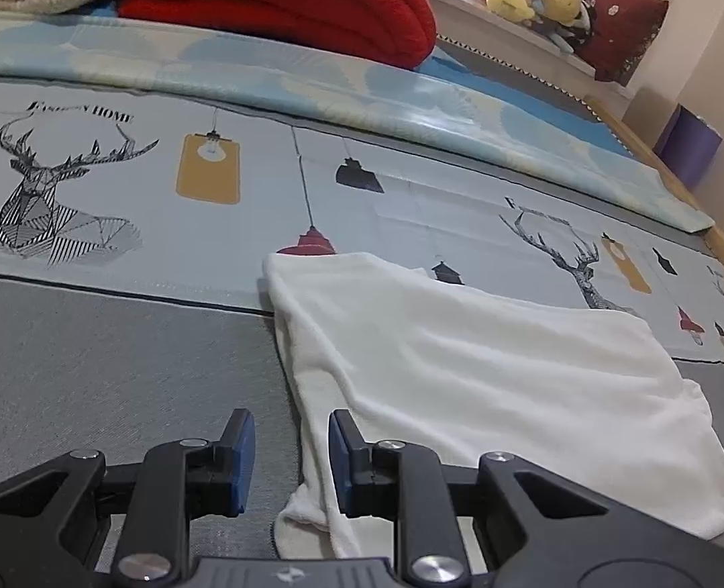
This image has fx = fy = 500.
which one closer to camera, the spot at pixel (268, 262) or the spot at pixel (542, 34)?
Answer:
Should be the spot at pixel (268, 262).
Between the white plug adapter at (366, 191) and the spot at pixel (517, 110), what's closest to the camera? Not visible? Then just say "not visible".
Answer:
not visible
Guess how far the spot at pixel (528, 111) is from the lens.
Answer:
108.3cm.
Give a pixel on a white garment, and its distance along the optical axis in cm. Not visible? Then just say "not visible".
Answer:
(496, 383), 39.6cm
